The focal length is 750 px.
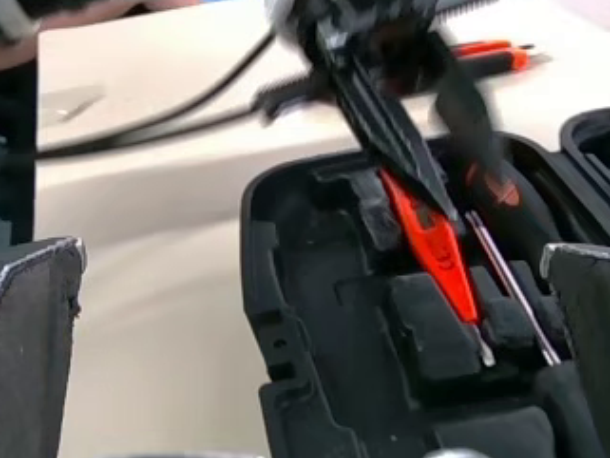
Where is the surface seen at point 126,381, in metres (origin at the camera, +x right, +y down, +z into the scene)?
(-0.073, 0.062, 0.302)

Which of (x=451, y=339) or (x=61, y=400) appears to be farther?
(x=451, y=339)

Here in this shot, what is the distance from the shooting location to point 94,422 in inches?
11.20

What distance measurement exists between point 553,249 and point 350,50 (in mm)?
200

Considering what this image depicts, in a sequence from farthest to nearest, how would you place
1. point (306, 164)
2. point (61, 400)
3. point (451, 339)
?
point (306, 164) → point (451, 339) → point (61, 400)

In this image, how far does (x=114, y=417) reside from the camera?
287 mm

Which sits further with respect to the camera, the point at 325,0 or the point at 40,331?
the point at 325,0

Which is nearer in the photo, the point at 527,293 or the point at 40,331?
the point at 40,331

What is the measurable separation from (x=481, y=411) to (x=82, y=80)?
0.417 metres

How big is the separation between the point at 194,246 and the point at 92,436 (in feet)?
0.396

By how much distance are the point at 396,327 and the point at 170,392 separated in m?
0.093

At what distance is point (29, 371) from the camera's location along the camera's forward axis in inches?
3.01

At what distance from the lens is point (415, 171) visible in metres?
0.292

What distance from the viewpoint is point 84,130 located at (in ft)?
1.573

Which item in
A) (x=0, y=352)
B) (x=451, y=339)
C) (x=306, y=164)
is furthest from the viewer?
(x=306, y=164)

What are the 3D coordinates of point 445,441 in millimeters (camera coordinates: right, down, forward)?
(43, 66, 235)

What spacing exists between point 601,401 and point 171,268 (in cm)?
28.5

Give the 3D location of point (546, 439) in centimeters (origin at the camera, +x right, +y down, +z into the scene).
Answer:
(7.2, 6.3, 22.7)

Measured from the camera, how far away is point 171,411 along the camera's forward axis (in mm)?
288

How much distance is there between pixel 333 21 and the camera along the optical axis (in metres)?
0.288

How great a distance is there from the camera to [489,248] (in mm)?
299

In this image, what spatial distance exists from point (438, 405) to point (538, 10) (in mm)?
449

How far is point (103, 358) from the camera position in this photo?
1.027 feet
